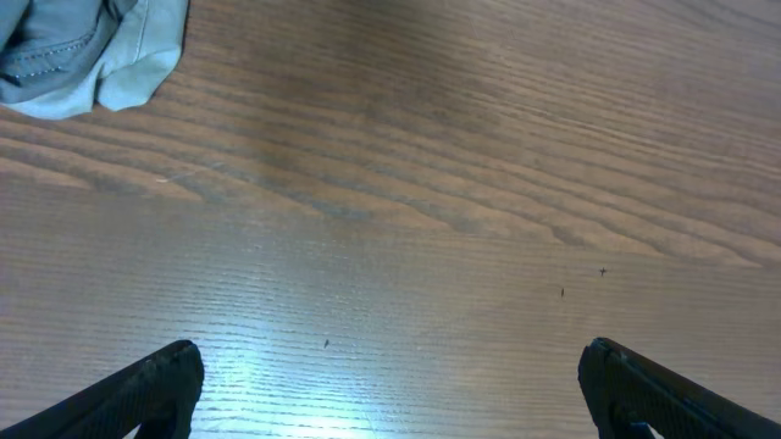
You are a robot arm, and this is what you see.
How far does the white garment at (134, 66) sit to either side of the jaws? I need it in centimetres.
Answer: Left by 14.5 centimeters.
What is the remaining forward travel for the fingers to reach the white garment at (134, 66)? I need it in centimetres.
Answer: 16.4 centimeters.
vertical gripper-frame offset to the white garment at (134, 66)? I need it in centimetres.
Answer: Up by 5.3 centimeters.
